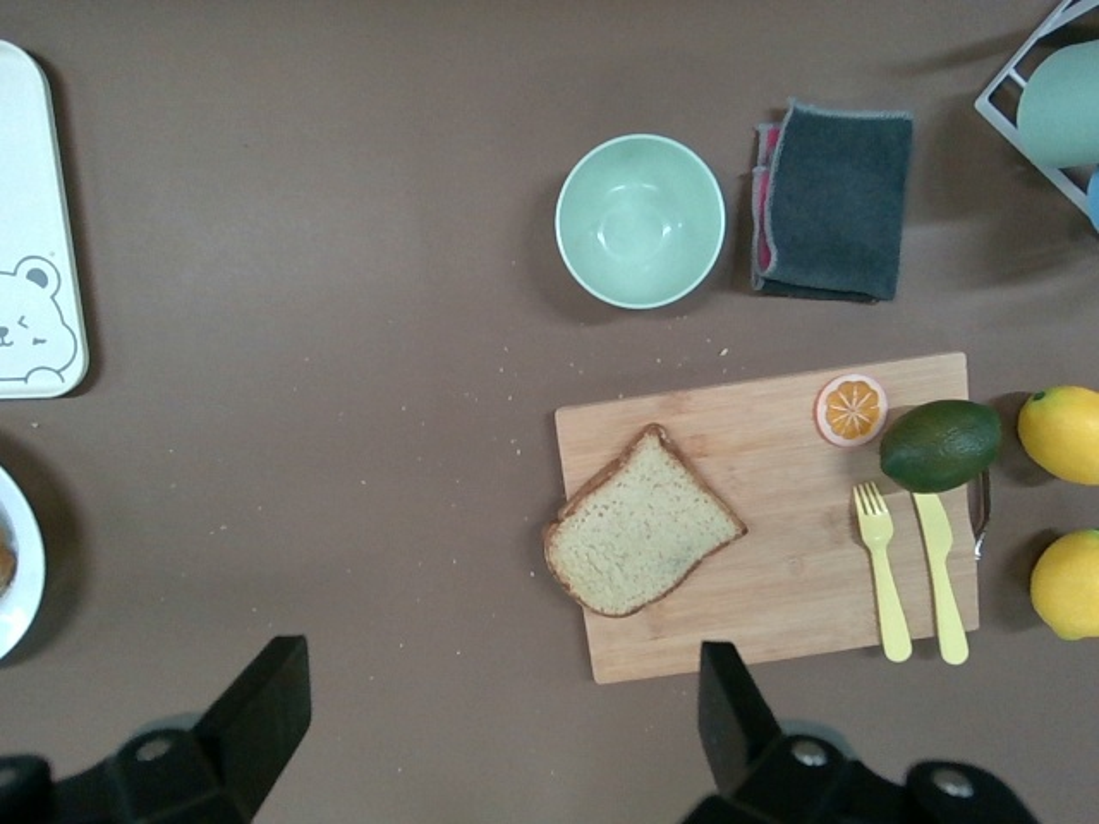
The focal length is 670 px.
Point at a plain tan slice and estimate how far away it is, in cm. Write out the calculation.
Location: (644, 546)
Edge pixels: (566, 588), (700, 475)
Size in the image = √((700 - 566)² + (588 - 475)²) = 175 px
Actual size ≈ 13.9 cm
Depth = focal length · actual size / size in the image = 670 · 13.9 / 175 = 53.2 cm
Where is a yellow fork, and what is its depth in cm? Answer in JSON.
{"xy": [883, 582], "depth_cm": 54.5}
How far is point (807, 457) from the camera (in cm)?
53.3
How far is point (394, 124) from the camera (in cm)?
50.8
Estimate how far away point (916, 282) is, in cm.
52.5
